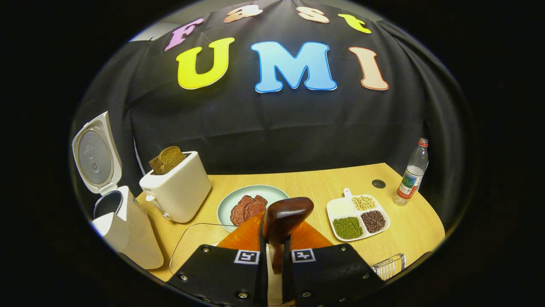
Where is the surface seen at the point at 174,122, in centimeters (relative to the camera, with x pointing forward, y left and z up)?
(55.5, 51.4, 19.8)

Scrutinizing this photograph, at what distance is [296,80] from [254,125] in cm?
27.9

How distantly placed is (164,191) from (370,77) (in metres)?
0.883

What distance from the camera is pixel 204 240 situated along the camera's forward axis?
24.4 centimetres

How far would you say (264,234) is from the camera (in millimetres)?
89

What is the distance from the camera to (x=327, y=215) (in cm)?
30.1

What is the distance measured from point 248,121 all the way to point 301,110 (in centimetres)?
22.3

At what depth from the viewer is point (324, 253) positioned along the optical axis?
61 millimetres

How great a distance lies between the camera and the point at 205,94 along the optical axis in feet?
1.652

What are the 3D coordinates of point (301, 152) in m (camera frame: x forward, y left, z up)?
(0.594, -0.120, 0.017)

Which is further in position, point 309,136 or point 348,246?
point 309,136

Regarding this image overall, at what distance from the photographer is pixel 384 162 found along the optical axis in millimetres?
579

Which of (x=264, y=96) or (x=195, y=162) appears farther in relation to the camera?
(x=264, y=96)

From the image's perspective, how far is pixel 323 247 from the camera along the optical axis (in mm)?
67

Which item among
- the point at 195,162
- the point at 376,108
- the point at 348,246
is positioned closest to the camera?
the point at 348,246

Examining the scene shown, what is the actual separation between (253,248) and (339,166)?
2.050 feet

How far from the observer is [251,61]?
44.2cm

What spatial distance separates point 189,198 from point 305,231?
356 millimetres

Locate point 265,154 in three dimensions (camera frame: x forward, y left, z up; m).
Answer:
(0.611, 0.039, 0.009)

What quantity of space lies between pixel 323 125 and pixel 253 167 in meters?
0.386

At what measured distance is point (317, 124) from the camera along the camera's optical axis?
0.535 meters

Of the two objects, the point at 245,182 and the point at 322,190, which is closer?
the point at 322,190

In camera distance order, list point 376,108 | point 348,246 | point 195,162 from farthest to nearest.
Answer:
1. point 376,108
2. point 195,162
3. point 348,246
